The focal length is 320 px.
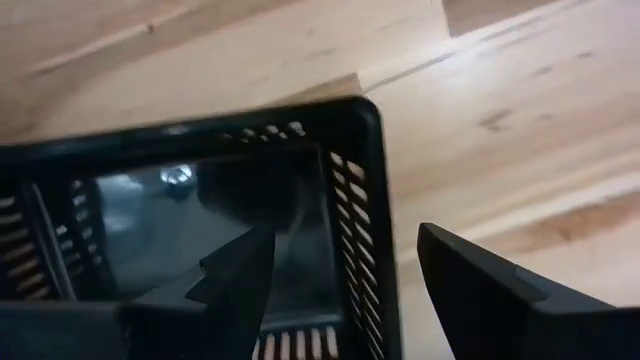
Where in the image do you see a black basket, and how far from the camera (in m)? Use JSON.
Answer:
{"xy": [200, 230], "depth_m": 0.165}

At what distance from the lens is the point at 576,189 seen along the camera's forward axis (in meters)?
0.16

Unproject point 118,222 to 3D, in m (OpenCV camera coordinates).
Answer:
(-0.103, 0.020, 0.162)

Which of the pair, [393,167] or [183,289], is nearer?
[183,289]

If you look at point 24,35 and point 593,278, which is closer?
point 24,35

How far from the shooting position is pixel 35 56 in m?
0.14

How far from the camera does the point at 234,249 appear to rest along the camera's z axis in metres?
0.08

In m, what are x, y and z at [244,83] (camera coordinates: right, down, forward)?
(-0.035, -0.045, 0.146)

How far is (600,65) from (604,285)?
115 millimetres

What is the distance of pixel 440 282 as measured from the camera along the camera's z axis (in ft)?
0.29

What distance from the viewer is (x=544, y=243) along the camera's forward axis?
0.548ft

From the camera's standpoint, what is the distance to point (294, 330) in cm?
17.7

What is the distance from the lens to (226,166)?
15.7 centimetres

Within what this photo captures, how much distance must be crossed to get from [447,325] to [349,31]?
12.0 centimetres

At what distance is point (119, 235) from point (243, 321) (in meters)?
0.12

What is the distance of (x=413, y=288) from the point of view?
0.17 m

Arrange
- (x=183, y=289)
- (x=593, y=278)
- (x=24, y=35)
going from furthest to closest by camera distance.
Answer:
(x=593, y=278), (x=24, y=35), (x=183, y=289)

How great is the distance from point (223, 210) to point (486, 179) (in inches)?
5.16
